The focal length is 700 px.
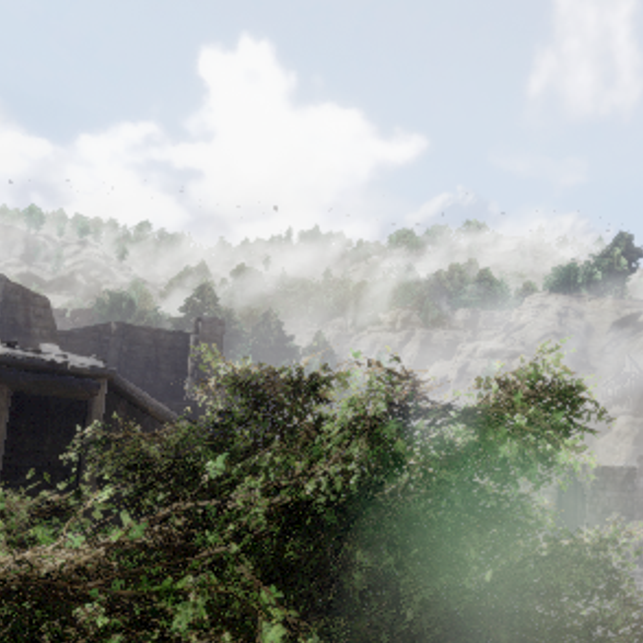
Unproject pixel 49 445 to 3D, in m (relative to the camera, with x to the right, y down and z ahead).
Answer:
(-7.68, 3.63, 21.15)

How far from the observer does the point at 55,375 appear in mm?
19559

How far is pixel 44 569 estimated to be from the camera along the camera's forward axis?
9.47ft

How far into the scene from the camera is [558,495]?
1522 inches

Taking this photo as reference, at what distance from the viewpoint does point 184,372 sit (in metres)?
43.7

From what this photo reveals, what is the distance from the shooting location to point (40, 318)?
33404 mm

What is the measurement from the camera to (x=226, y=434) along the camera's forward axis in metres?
7.51

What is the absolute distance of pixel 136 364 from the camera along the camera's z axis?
142ft

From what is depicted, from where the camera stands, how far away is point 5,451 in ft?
67.6

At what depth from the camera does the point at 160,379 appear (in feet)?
142
